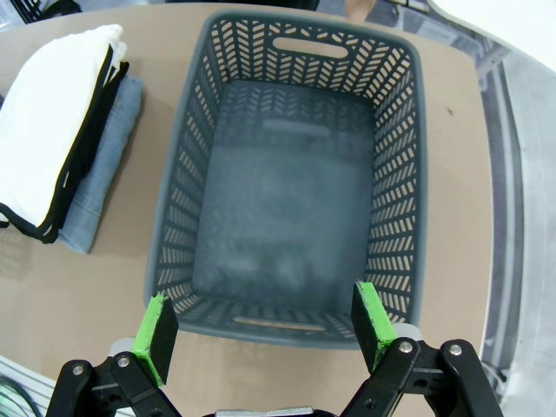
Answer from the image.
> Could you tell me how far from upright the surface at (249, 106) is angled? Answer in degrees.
90 degrees
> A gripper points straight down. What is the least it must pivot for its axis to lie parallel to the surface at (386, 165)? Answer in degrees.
3 degrees
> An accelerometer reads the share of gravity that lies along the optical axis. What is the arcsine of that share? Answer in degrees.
79 degrees
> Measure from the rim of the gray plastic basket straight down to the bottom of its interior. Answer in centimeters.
12cm
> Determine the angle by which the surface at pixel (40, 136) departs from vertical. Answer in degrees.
86 degrees
